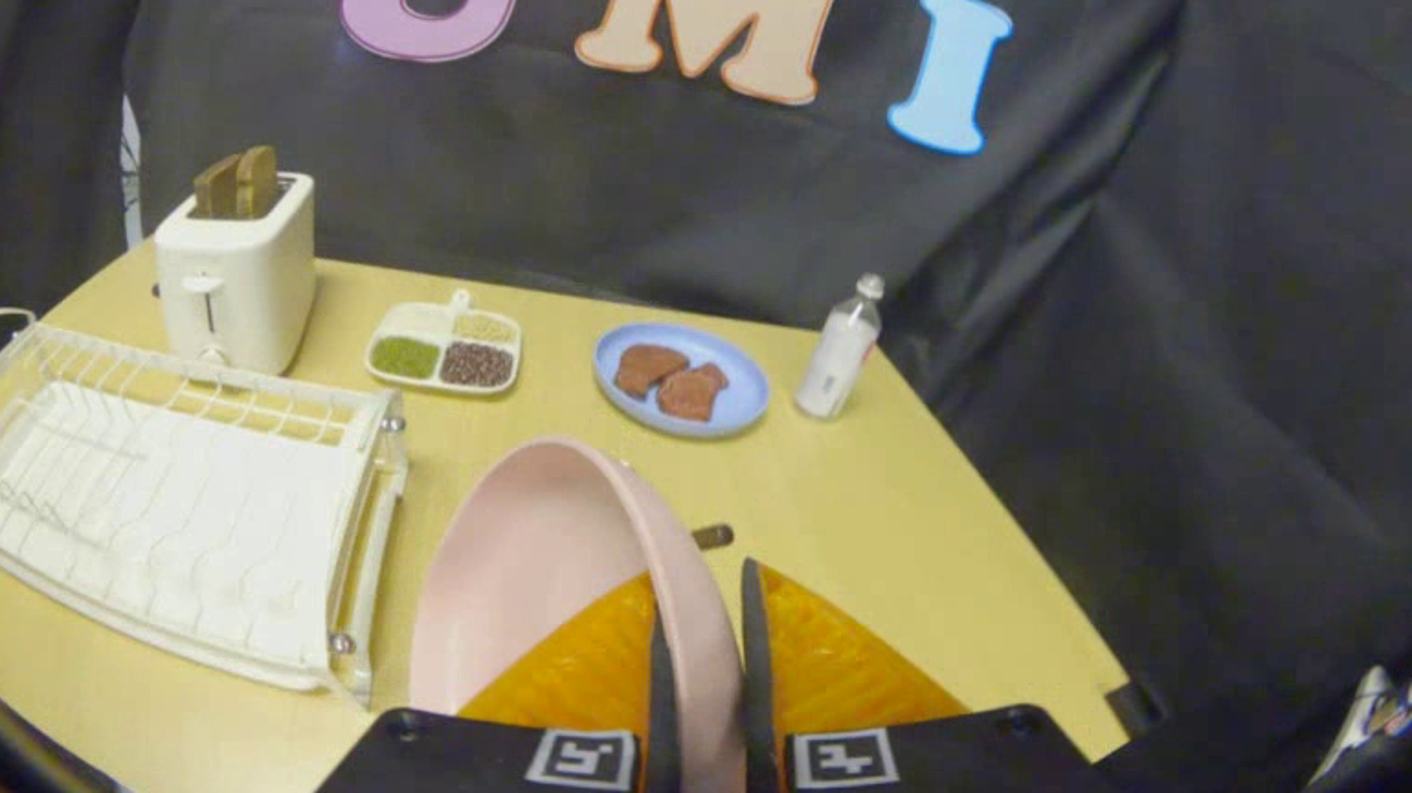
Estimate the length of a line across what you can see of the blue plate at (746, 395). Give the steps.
True size ≈ 20.5 cm
Edges: (593, 358), (767, 402)
Apparent size = √((767 - 593)² + (402 - 358)²) = 179 px
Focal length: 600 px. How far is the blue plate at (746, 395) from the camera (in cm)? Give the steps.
Depth = focal length × true size / apparent size = 600 × 20.5 / 179 = 68.7 cm
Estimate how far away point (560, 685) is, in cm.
8.9
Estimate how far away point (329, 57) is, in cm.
64.8
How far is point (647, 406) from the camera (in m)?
0.594
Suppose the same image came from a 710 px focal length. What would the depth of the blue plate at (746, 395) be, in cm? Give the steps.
Depth = focal length × true size / apparent size = 710 × 20.5 / 179 = 81.3 cm
